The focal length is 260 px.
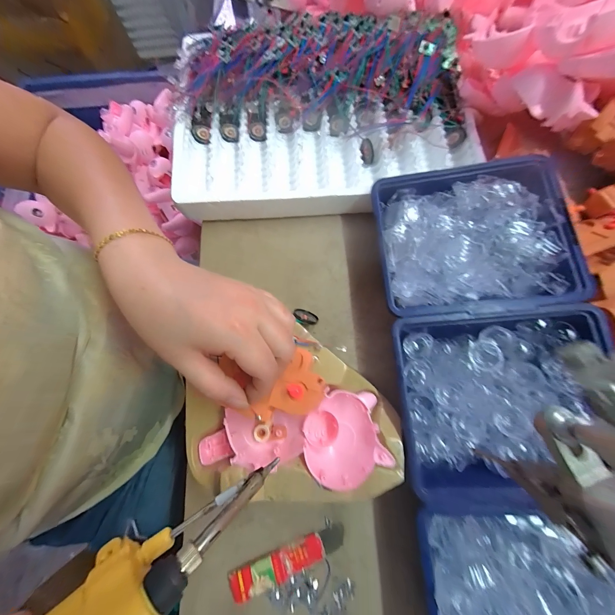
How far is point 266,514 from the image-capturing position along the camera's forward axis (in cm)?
24.6

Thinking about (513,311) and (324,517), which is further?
(324,517)

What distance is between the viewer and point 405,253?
0.836 feet

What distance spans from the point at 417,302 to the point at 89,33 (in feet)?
4.318

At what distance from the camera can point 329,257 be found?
0.304 m

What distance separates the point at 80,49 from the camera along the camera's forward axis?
2.738 ft

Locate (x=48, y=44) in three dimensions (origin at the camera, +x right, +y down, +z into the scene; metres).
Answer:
(-0.779, -0.791, 0.794)

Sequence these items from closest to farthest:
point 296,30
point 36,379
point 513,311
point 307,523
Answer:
point 36,379 < point 513,311 < point 307,523 < point 296,30

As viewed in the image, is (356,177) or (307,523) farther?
(356,177)

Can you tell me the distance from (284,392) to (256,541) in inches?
6.22

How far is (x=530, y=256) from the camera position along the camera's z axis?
237 mm

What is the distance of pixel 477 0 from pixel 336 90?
0.181 meters

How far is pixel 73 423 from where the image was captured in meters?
0.234

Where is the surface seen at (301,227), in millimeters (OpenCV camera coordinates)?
(-8, -95, 316)

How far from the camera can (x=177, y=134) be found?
0.303 metres

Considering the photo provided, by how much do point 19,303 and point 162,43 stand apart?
56.05 inches

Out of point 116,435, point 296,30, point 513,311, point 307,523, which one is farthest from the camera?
point 296,30

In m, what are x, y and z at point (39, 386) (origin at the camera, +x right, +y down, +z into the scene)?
(-0.195, 0.058, 0.192)

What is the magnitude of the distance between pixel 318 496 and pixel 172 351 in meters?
0.159

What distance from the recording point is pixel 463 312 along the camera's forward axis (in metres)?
0.227

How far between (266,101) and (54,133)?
215 millimetres

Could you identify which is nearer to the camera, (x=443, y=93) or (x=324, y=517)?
(x=324, y=517)

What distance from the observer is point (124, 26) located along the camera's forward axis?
3.328 ft
